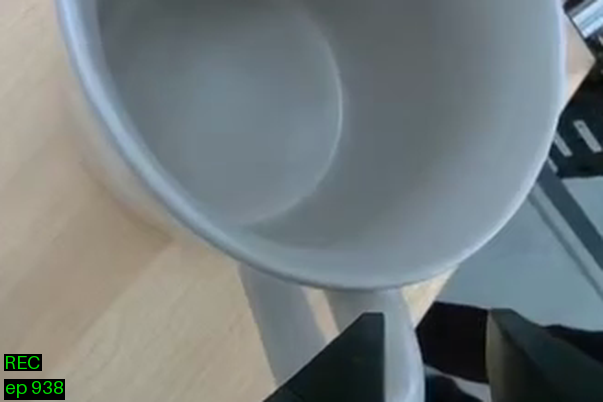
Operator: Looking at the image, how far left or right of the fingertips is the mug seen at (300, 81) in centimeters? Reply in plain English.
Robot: Just about 3.6 cm to the left.
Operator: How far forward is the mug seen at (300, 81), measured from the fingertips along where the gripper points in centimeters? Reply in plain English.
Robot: About 10.6 cm along the axis.
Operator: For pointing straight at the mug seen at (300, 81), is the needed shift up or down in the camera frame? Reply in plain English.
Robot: Up, toward the mug seen at (300, 81).
